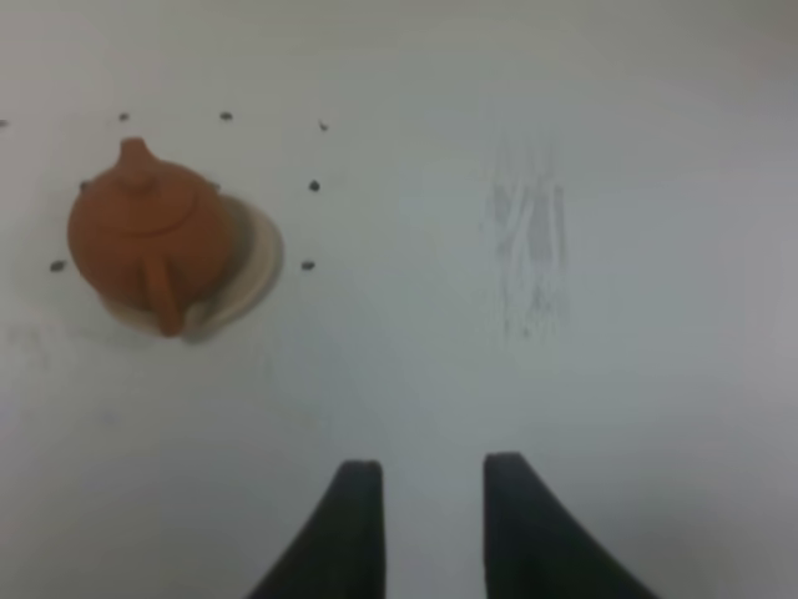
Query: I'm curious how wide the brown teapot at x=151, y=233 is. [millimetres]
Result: Around 88 millimetres.
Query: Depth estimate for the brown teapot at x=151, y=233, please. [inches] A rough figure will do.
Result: Around 16 inches.
